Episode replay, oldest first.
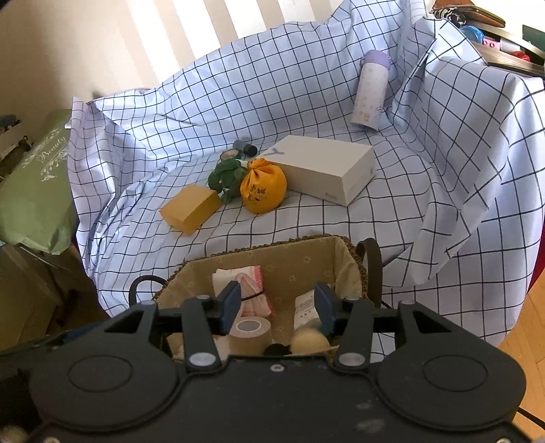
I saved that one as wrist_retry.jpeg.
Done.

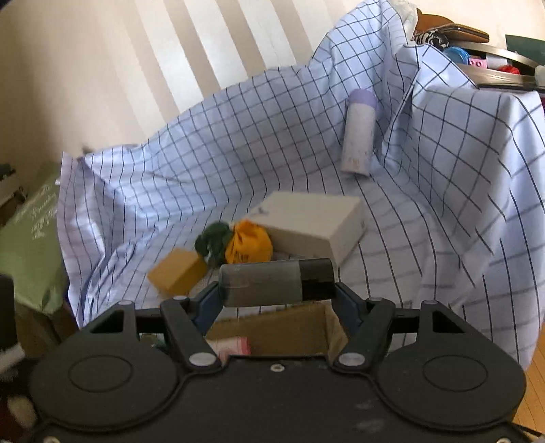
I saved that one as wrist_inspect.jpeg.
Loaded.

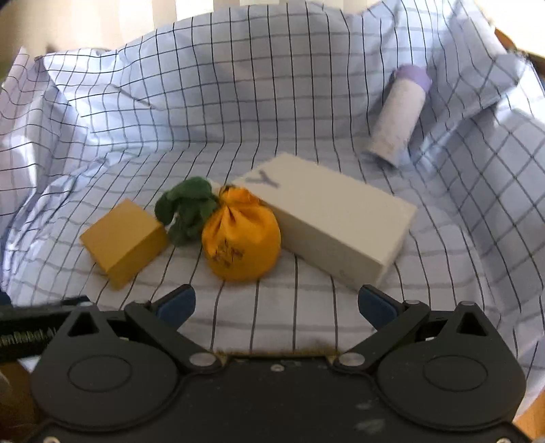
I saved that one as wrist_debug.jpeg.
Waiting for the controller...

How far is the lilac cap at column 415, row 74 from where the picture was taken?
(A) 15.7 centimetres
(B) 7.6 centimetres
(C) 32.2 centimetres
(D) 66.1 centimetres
(C)
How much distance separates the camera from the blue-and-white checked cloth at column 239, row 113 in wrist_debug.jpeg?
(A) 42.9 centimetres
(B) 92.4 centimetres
(A)
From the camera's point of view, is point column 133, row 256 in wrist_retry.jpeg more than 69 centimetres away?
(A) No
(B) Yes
(A)
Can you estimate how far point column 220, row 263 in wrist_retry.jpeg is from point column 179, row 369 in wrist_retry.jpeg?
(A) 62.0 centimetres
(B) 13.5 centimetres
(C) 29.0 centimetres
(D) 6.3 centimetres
(C)
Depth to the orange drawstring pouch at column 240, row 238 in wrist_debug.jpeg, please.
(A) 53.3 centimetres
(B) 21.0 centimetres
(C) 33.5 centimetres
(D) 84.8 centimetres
(B)
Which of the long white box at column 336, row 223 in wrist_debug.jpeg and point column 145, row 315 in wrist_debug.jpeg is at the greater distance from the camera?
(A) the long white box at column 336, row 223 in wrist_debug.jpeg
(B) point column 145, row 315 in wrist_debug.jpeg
(A)
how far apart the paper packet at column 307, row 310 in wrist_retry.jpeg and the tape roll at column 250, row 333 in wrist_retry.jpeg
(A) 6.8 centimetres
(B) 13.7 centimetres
(A)
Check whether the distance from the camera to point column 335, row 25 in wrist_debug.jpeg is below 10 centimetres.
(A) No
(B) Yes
(A)
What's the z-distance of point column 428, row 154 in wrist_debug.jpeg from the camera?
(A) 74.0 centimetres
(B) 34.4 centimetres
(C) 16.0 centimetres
(B)
